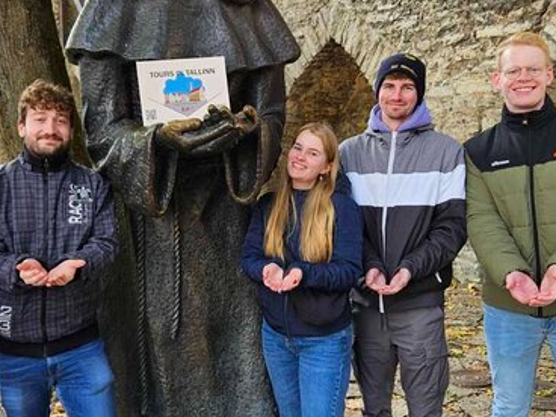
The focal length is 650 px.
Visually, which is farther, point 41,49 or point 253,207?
point 41,49

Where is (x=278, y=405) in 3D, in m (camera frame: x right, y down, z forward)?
(0.00, 0.62, 2.14)

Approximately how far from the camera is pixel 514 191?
2250 millimetres

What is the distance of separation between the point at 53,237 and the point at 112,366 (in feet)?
1.62

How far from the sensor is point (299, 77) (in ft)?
28.3

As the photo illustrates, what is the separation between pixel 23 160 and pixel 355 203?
109cm

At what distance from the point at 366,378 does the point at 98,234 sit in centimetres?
115

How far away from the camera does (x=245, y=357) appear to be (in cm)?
215

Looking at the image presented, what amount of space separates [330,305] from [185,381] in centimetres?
51

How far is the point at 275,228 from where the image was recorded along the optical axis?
2035mm

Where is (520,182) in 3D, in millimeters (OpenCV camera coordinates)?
(786, -91, 2240)

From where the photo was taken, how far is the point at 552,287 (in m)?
2.11

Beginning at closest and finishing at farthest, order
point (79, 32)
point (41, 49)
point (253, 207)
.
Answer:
point (79, 32) < point (253, 207) < point (41, 49)

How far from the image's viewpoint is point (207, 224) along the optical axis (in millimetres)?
2034

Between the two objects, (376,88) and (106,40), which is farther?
(376,88)

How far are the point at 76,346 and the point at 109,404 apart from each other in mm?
206

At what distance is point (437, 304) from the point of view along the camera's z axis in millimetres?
2382

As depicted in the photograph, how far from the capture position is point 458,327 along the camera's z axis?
17.8 ft

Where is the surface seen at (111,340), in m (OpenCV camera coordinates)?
(-0.55, 0.43, 2.12)

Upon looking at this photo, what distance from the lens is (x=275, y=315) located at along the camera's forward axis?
2.07 metres

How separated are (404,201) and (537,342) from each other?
63 cm

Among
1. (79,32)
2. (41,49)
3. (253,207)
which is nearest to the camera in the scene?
(79,32)

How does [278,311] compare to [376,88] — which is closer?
[278,311]
